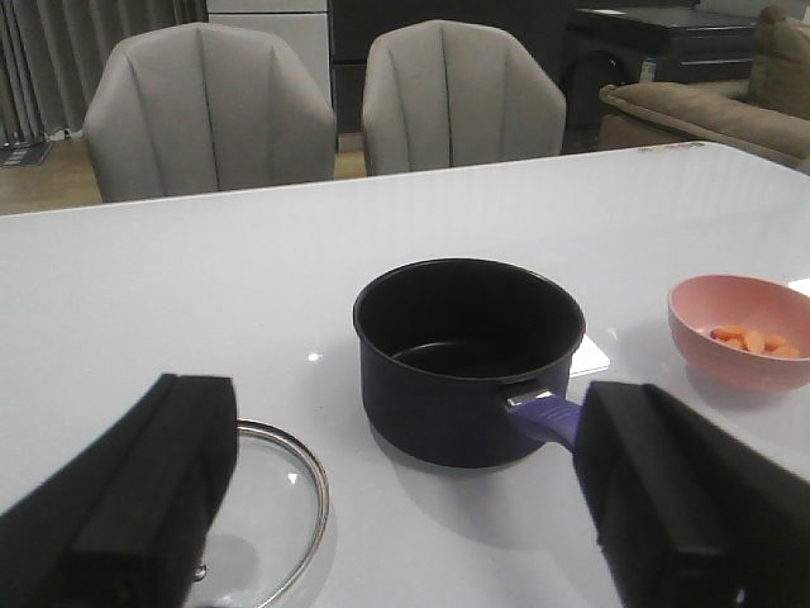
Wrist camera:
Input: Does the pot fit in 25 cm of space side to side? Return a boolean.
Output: True
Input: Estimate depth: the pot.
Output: 55.0 cm.
